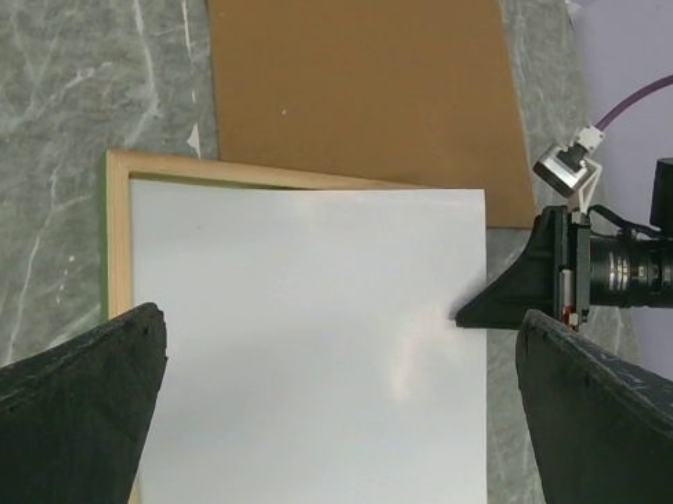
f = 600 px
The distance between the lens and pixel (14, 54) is 42.6cm.
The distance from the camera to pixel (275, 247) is 48.9cm.
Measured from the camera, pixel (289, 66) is 55.5cm away.
